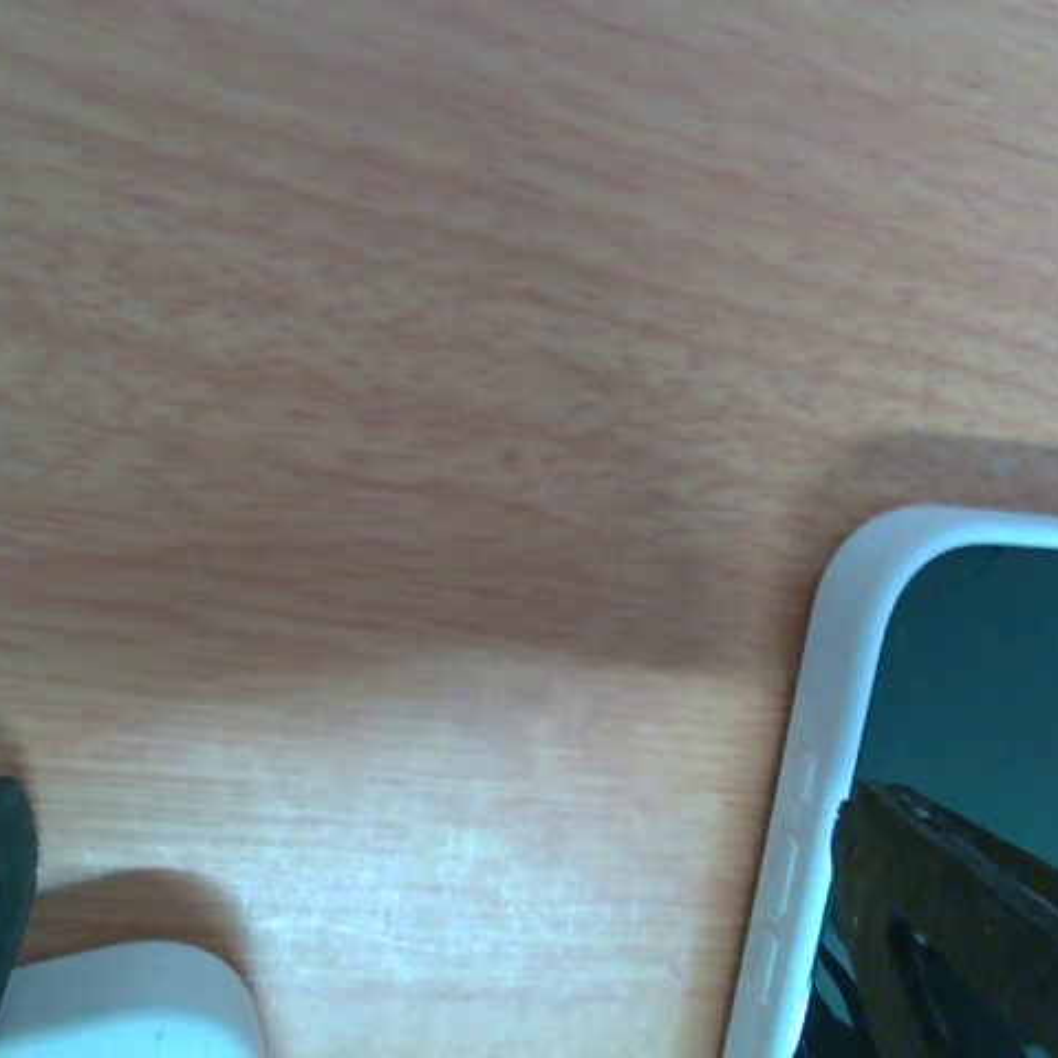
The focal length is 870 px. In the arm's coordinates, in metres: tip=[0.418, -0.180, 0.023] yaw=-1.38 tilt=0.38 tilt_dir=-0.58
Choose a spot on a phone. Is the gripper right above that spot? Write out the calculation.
Phone: at (970, 677)
Where the gripper would land: (407, 778)
Offset right in the picture ≈ 0.072 m
Offset up in the picture ≈ 0.010 m
Picture right, in the arm's axes = (cos(yaw), sin(yaw)) = (cos(-1.38), sin(-1.38)) = (0.190, -0.982)
Picture up, in the arm's axes = (-sin(yaw), cos(yaw)) = (0.982, 0.190)
Move = offset right * picture right + offset up * picture up = 0.072 * (0.190, -0.982) + 0.010 * (0.982, 0.190) = (0.024, -0.069) m
New position = tip + move = (0.418, -0.180) + (0.024, -0.069) = (0.442, -0.249) m
Length of the move = sqrt(0.024^2 + (-0.069)^2) = 0.073 m
Lined up (within 0.02 m)? 0.073 >= 0.02, so no
